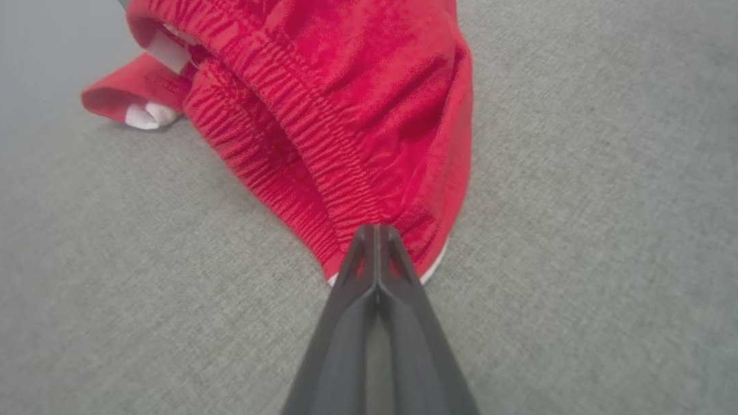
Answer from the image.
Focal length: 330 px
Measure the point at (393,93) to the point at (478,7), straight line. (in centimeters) 14.3 cm
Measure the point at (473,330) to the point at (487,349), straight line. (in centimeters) 0.6 cm
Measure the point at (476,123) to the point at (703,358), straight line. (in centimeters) 10.8 cm
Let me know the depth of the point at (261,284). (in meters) 0.103 m
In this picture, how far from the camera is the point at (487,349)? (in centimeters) 9.0 cm
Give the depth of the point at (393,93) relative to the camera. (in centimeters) 10.6 cm
